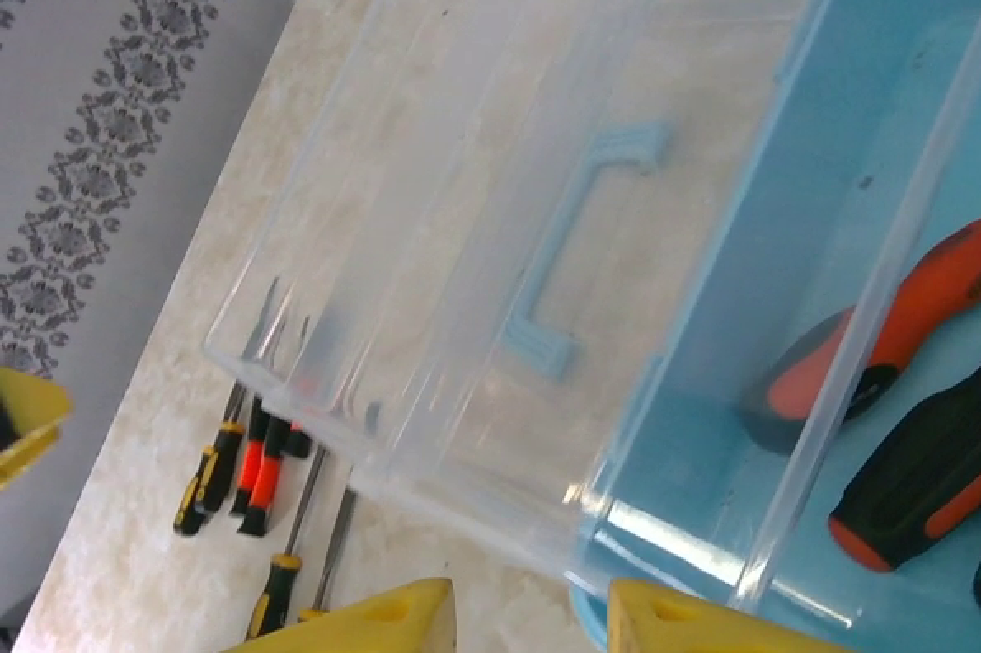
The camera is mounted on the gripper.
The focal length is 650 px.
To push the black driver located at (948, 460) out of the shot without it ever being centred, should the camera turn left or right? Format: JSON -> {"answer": "left"}
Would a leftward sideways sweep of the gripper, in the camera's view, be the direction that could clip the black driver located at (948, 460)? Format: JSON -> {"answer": "no"}
